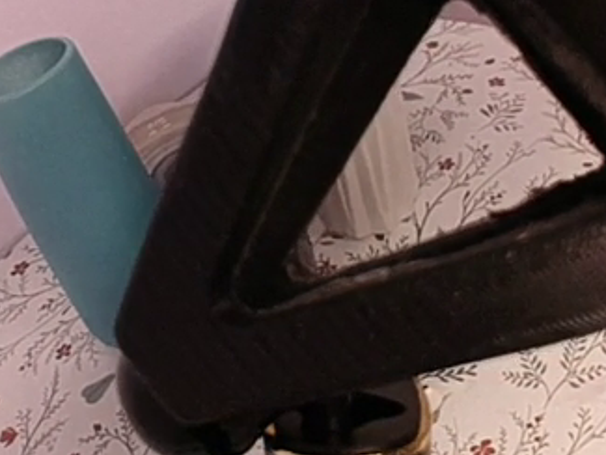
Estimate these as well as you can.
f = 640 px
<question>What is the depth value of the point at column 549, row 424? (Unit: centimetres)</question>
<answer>Looks like 33.6 centimetres.</answer>
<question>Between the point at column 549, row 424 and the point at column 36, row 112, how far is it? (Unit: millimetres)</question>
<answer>Around 333 millimetres.</answer>
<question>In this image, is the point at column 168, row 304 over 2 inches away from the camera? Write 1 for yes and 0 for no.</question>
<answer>1</answer>
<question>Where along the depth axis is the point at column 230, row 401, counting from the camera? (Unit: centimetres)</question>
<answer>I'd say 6.9 centimetres.</answer>
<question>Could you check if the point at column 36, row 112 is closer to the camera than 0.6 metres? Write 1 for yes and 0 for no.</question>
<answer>1</answer>
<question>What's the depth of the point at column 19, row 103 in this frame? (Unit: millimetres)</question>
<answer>About 312 millimetres from the camera.</answer>
